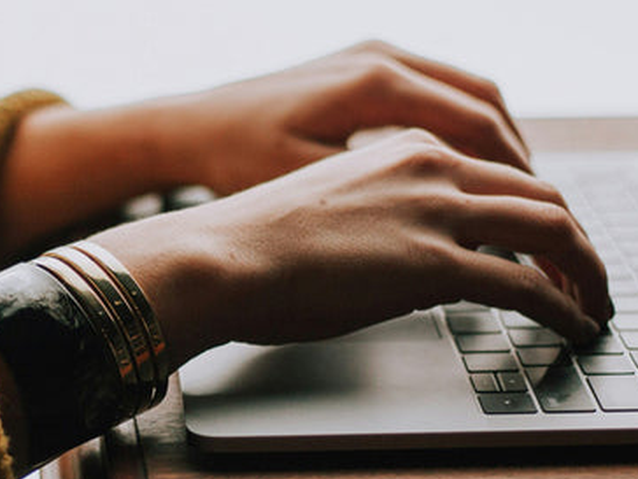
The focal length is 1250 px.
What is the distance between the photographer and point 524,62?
132 centimetres

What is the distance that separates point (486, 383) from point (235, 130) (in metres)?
0.27

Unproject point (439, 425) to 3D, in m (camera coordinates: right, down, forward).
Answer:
(0.05, 0.08, 0.54)

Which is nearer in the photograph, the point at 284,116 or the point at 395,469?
the point at 395,469

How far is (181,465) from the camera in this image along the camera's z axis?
20.4 inches

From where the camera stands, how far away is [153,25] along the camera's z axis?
4.10 ft

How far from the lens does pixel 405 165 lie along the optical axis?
25.2 inches

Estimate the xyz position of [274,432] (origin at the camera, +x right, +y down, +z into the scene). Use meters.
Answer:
(-0.02, 0.08, 0.52)

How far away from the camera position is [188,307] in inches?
21.5

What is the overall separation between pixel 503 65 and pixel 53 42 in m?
0.46

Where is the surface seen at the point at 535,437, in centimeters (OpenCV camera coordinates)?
(9, 8, 54)

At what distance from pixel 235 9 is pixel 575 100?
1.23 feet

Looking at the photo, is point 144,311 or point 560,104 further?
point 560,104

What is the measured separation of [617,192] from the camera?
884 mm

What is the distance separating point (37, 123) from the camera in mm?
801

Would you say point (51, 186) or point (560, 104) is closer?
point (51, 186)

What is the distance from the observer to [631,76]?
1.36 m

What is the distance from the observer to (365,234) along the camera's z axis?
1.96ft

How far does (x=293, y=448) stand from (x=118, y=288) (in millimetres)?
100

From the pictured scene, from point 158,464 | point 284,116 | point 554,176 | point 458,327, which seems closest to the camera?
point 158,464

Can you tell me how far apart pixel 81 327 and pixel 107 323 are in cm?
1

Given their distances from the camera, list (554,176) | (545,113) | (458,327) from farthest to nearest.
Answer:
(545,113), (554,176), (458,327)

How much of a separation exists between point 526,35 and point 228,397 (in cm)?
84
